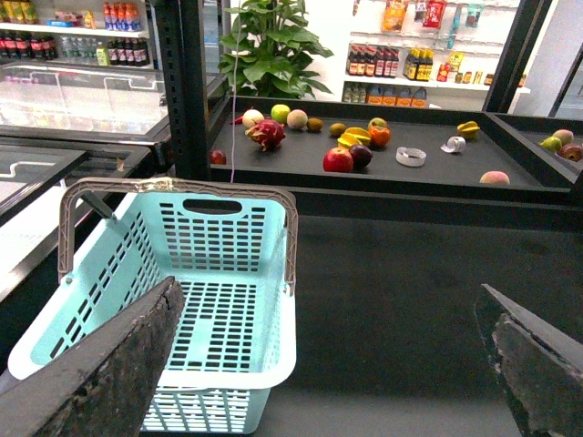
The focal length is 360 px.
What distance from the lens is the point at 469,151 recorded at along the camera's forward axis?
1.422 meters

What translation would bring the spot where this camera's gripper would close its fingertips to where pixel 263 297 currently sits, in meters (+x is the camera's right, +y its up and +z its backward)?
(-0.063, -0.122, -0.590)

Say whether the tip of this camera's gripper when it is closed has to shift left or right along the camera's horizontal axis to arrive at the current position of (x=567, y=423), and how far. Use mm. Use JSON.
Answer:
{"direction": "right", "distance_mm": 44}

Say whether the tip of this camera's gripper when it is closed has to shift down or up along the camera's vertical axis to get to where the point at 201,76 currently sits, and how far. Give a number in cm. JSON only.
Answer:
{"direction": "up", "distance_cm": 35.9}

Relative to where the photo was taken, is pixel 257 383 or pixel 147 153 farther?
pixel 147 153

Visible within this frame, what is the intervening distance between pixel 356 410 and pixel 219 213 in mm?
395

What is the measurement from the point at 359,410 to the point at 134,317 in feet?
1.755

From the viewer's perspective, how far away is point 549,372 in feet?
0.242

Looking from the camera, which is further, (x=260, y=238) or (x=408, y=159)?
(x=408, y=159)

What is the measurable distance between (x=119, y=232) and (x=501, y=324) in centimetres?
56.6

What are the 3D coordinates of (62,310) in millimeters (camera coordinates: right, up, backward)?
(-263, -100, -413)

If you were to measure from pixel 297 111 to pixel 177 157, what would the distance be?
69.9cm

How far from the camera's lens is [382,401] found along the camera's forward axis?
543 mm

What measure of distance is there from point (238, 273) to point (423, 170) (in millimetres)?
812

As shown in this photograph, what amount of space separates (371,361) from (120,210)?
477 mm

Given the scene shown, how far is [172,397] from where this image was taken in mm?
396

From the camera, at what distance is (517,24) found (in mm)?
1737

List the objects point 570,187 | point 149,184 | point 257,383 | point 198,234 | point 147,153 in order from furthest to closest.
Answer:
point 570,187 → point 147,153 → point 198,234 → point 149,184 → point 257,383

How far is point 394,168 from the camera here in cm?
124.9

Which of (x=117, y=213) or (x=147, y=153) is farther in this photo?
(x=147, y=153)

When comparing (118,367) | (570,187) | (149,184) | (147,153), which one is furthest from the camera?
(570,187)

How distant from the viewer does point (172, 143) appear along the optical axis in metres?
0.895

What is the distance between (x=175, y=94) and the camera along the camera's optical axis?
821 millimetres

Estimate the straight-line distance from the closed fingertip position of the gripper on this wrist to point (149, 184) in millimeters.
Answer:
369

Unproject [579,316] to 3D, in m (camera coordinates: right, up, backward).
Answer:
(0.579, -0.187, -0.723)

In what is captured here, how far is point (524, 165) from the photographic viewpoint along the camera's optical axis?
1322mm

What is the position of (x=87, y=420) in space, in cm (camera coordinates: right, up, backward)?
(-3.6, -3.5, -6.4)
